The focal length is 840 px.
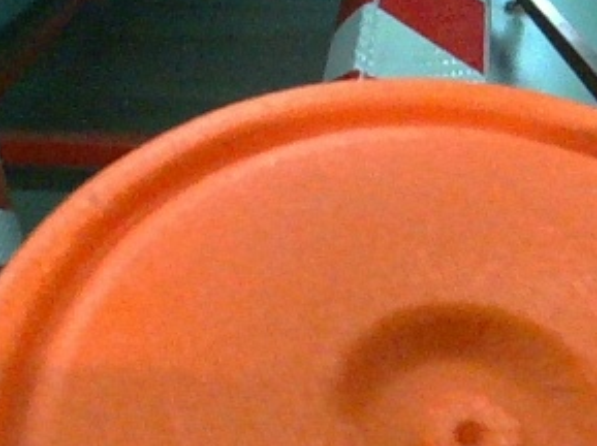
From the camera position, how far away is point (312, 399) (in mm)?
70

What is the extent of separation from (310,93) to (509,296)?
0.029 metres

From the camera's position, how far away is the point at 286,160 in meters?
0.081

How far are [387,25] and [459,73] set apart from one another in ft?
0.283

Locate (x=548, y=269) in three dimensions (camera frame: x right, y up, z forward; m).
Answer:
(0.022, -0.004, 0.075)

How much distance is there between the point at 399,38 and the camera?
795 millimetres

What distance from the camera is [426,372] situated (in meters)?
0.072

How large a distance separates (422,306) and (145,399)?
25mm

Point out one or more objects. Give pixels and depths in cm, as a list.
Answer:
- capacitor (443,420): 6.9 cm

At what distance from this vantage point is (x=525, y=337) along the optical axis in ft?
0.239

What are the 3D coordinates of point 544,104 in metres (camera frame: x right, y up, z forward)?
(0.024, 0.012, 0.084)

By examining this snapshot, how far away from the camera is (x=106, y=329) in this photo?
0.239 ft

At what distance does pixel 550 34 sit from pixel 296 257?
6.191 ft

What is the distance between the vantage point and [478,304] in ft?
0.239

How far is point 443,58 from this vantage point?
2.661 feet
